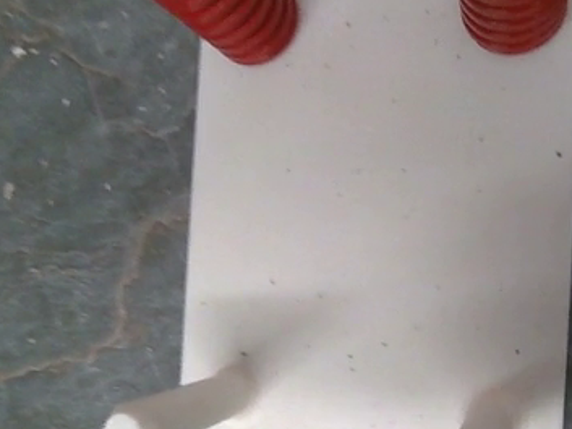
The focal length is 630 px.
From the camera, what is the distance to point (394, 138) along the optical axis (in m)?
0.19

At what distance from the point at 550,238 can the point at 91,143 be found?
0.17 m

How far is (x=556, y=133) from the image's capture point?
0.582 feet

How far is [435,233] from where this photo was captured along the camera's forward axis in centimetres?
18.6

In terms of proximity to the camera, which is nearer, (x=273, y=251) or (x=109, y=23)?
(x=273, y=251)

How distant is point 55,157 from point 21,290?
0.05 metres

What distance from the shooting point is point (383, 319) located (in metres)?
0.19

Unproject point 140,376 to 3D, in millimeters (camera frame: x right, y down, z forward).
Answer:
(-52, 59, 228)

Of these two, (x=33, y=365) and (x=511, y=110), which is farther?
(x=33, y=365)

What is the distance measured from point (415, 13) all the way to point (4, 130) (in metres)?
0.17

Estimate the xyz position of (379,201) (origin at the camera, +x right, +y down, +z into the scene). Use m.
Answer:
(0.029, -0.004, 0.192)

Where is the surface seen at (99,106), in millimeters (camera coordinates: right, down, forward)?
(-69, -40, 245)

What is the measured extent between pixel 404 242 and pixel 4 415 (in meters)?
0.17

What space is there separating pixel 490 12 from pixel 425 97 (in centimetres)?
3.7

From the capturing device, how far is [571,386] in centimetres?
17.7

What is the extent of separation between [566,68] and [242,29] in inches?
3.71

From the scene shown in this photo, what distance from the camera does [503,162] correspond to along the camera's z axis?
181 millimetres

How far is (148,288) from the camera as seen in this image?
230 mm

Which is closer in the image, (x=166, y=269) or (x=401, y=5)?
(x=401, y=5)

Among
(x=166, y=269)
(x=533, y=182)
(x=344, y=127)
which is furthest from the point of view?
(x=166, y=269)

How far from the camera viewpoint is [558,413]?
0.560 ft

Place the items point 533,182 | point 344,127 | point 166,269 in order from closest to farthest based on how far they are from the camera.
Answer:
point 533,182, point 344,127, point 166,269

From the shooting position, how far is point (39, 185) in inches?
9.87
